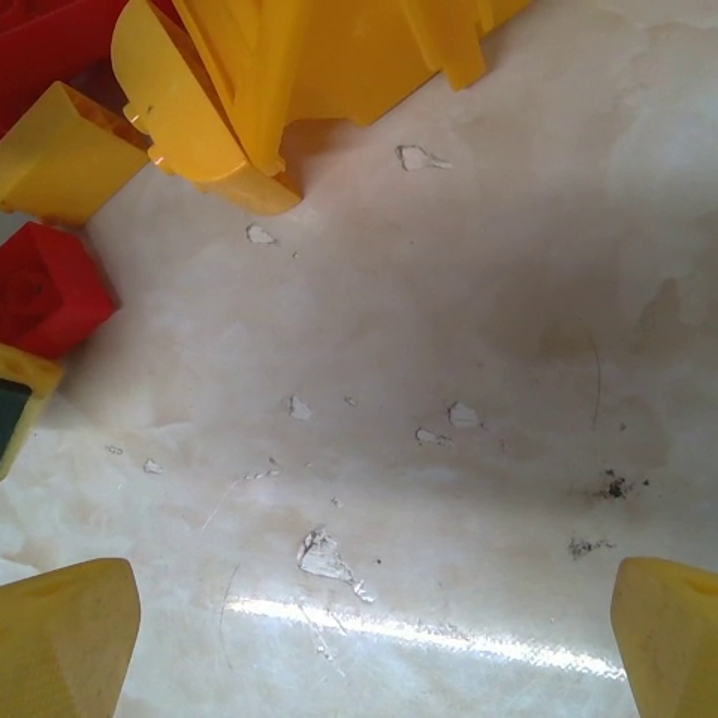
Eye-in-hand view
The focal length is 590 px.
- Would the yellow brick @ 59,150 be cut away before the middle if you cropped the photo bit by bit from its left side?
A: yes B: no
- A: yes
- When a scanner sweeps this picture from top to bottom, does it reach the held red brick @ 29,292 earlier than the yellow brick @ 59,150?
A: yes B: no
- B: no
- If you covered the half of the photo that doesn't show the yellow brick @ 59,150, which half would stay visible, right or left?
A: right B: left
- B: left
